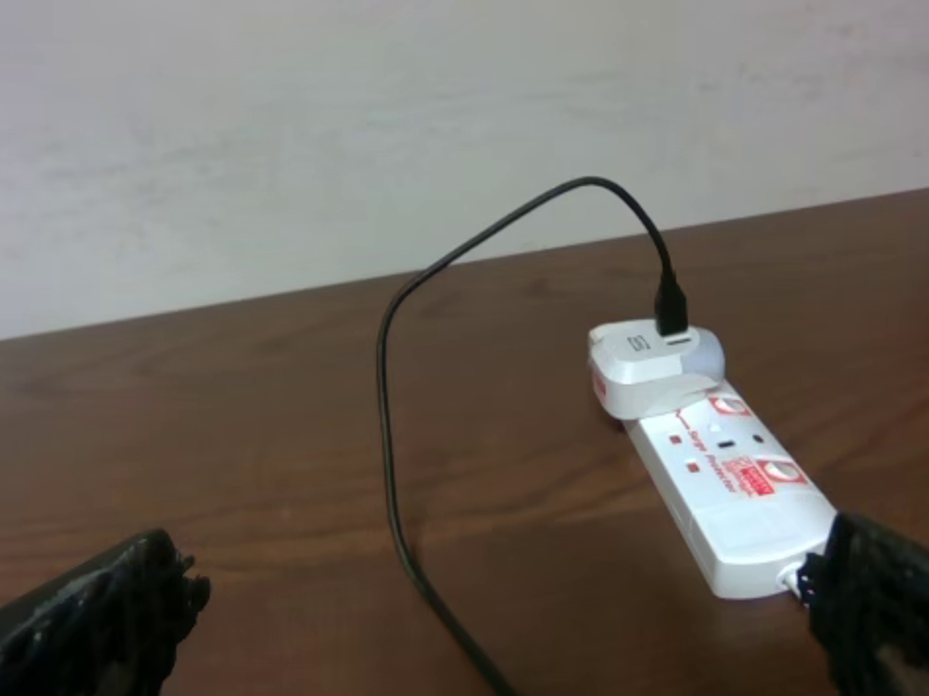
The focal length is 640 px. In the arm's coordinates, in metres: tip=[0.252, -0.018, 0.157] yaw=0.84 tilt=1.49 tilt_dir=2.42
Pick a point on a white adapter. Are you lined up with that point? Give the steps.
White adapter: at (655, 373)
Where the gripper would land if it went straight down: below the image
Error right in the image ≈ 0.074 m
Error up in the image ≈ 0.226 m
Image right, in the arm's axes = (cos(yaw), sin(yaw)) = (cos(0.84), sin(0.84)) = (0.667, 0.745)
Image up, in the arm's axes = (-sin(yaw), cos(yaw)) = (-0.745, 0.667)
Move = error right * image right + error up * image up = 0.074 * (0.667, 0.745) + 0.226 * (-0.745, 0.667) = (-0.119, 0.206) m
Target = tip + move = (0.252, -0.018) + (-0.119, 0.206) = (0.133, 0.188) m
Distance to move = sqrt((-0.119)^2 + 0.206^2) = 0.238 m
Lined up (within 0.02 m)? 0.238 >= 0.02, so no
